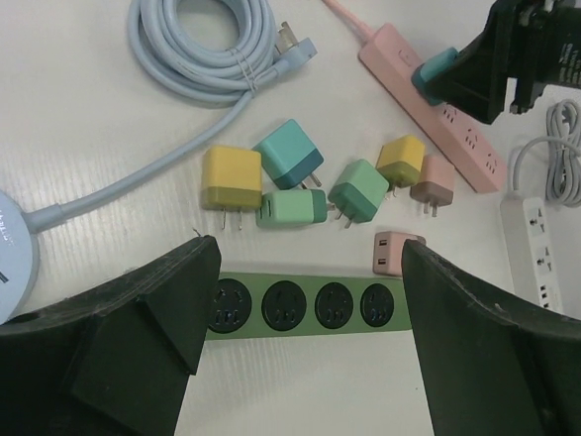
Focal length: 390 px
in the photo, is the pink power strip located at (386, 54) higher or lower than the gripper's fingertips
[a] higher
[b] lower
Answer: a
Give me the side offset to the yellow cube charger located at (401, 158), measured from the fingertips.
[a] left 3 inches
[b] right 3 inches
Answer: b
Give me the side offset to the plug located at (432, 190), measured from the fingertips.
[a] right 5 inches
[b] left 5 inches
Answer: a
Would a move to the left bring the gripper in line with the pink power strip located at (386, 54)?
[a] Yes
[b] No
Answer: b
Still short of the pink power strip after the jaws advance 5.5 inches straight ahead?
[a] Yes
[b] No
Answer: a
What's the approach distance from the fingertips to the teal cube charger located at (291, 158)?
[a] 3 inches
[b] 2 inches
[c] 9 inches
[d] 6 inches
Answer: d
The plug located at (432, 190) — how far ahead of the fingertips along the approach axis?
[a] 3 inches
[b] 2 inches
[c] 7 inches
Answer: c
